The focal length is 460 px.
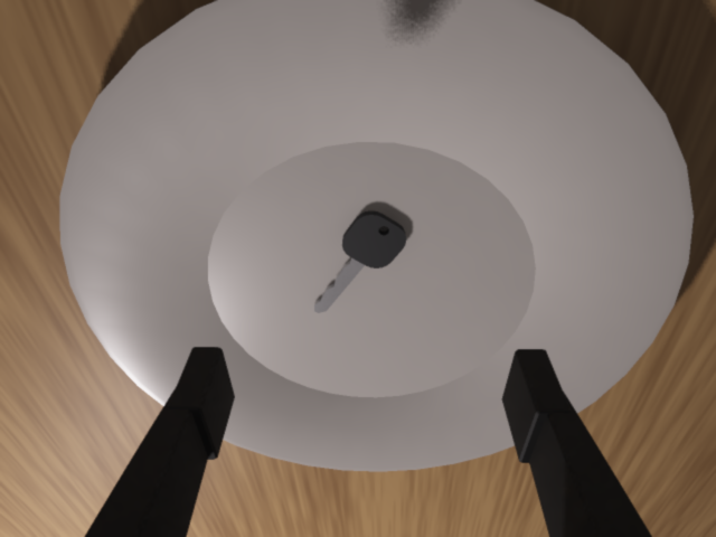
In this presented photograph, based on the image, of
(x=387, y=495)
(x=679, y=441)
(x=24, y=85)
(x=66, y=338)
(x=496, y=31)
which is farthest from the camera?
(x=387, y=495)

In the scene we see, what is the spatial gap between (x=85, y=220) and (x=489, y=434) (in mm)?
205

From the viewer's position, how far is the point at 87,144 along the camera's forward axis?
145mm

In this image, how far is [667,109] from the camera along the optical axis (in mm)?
149

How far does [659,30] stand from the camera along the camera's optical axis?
0.136m

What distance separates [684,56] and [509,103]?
5.5 cm

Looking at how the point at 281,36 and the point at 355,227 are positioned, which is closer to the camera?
the point at 281,36

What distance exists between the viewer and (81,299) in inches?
7.25

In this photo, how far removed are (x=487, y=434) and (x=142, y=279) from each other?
179mm

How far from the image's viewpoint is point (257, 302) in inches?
7.80

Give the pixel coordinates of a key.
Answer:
(365, 251)

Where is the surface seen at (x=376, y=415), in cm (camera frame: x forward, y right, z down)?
(23.8, 1.0, 7.6)

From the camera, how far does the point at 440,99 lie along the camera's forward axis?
0.139 meters

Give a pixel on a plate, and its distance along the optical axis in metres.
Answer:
[416, 138], 0.151 metres

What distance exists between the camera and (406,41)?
0.127 m

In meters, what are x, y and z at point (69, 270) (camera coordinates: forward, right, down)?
(0.175, -0.109, 0.001)

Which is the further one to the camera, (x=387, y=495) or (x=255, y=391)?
(x=387, y=495)

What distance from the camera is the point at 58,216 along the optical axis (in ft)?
0.588

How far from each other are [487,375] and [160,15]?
0.193 metres
